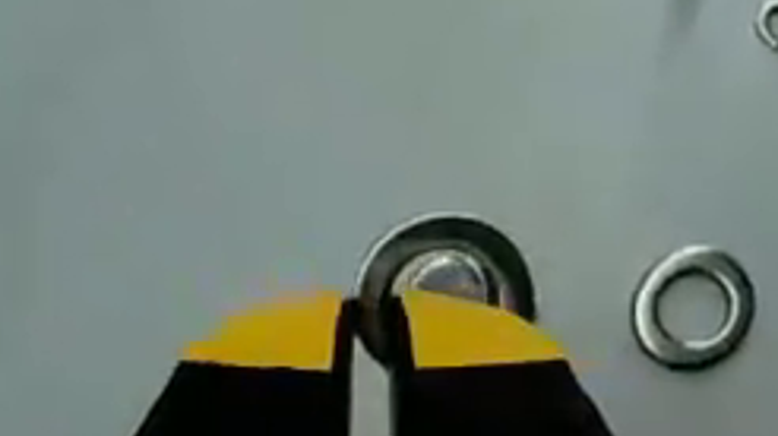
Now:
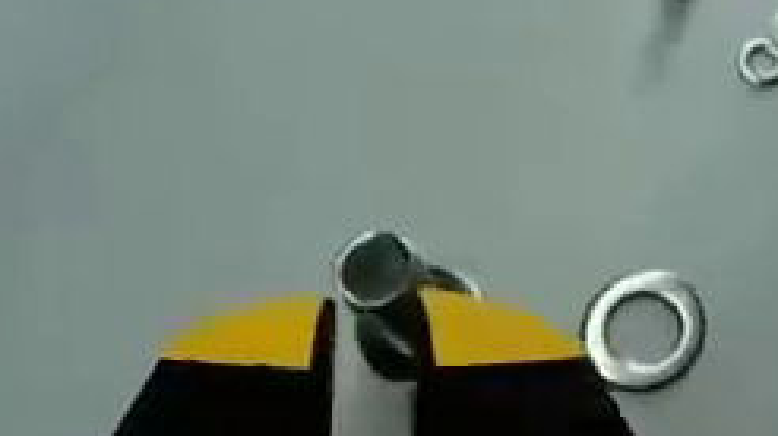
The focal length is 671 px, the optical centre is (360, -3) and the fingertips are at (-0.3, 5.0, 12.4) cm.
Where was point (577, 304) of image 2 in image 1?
[625, 284]
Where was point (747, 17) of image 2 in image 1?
out of view
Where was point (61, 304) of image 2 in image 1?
[74, 318]
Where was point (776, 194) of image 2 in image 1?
out of view
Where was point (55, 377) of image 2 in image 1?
[72, 383]
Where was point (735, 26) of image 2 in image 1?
out of view
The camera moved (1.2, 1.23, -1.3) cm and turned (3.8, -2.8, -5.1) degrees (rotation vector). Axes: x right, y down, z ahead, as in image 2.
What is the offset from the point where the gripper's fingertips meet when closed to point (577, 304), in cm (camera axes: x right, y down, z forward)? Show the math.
Same point in image 1: (625, 284)
Lens distortion: too large to triangulate
Estimated depth ≈ 17.3 cm
Right of the camera ≈ 6.3 cm
Down from the camera ≈ 8.9 cm
From the fingertips = (right, down, depth) - fingertips = (6.3, 8.9, 17.3) - (-0.3, 5.0, 12.4) = (6.6, 3.9, 4.9) cm
Would the fingertips close on that exact spot? no
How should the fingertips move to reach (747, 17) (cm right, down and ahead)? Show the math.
Same point in image 1: out of view, so can't triangulate
Estimated depth ≈ 21.7 cm
Right of the camera ≈ 14.2 cm
Down from the camera ≈ 0.7 cm
From the fingertips = (right, down, depth) - fingertips = (14.2, 0.7, 21.7) - (-0.3, 5.0, 12.4) = (14.5, -4.3, 9.3) cm
Would the fingertips close on that exact spot? no
